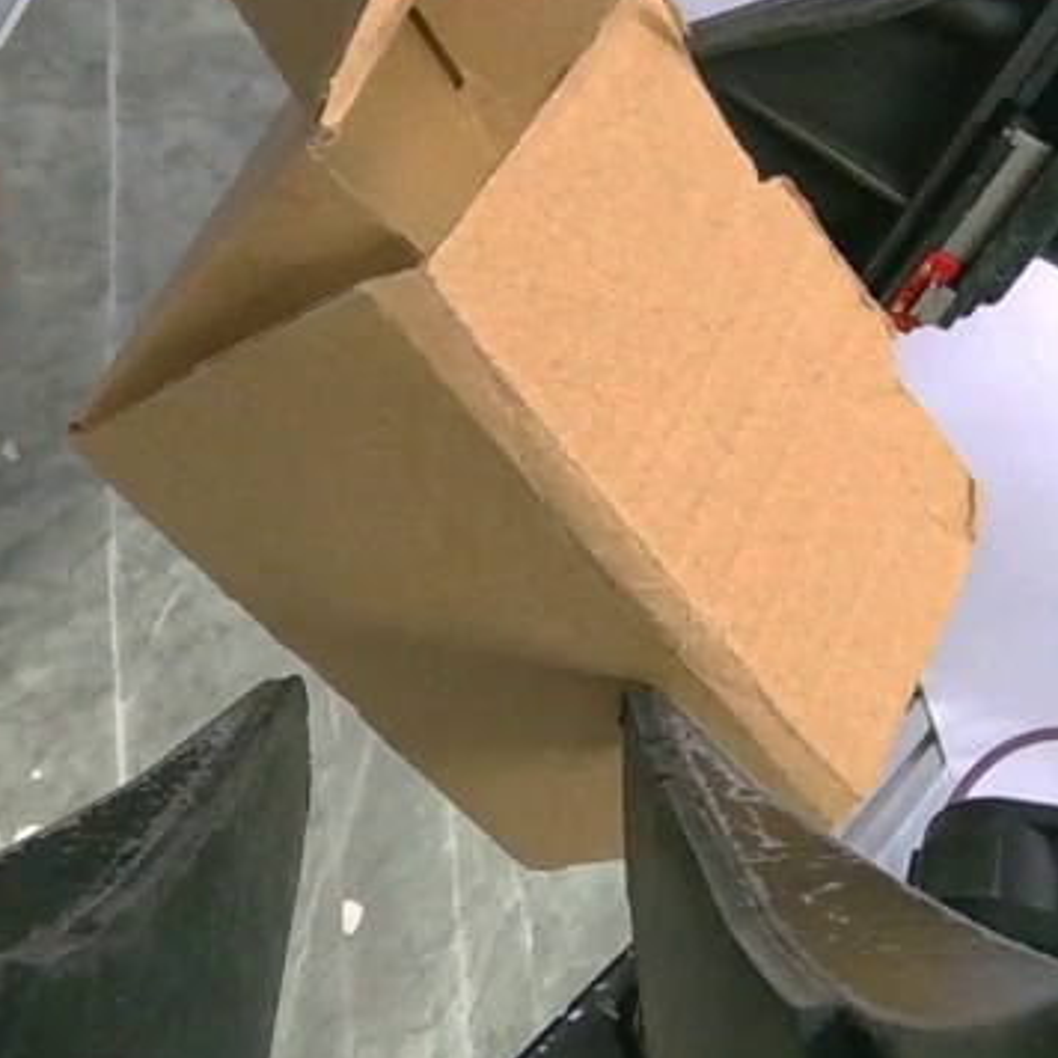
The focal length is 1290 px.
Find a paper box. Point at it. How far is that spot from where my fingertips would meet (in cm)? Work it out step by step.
Where the fingertips would meet: pixel (463, 709), depth ~ 14.9 cm
Paper box: pixel (506, 417), depth ~ 12.5 cm
Forward = object depth - fingertip depth = 12.5 - 14.9 = -2.4 cm
Right of the fingertips ~ 0.5 cm
Down from the fingertips ~ -3.1 cm
Distance = sqrt(forward**2 + right**2 + down**2) = sqrt((-2.4)**2 + 0.5**2 + (-3.1)**2) = 4.0 cm
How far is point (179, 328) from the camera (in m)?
0.135
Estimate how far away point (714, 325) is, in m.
0.142
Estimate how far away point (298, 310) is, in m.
0.127
